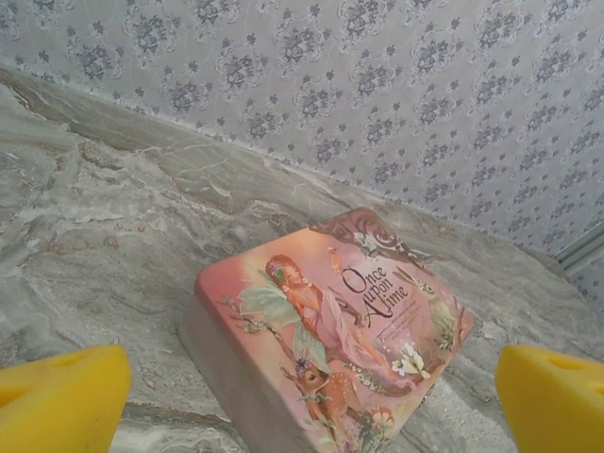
Question: Guess how far the pink illustrated box @ (330, 320) is from the lens.
Answer: 0.304 m.

Question: At what distance from the camera does the surface at (454, 246) appear?
Answer: 0.657 m.

Question: Please verify whether the lens is less than 0.2 m from the surface at (82, 39). (Y/N)
Answer: N.

Question: Could you tell me how far apart the surface at (82, 39) and the surface at (232, 384) really are?
Answer: 0.458 m.

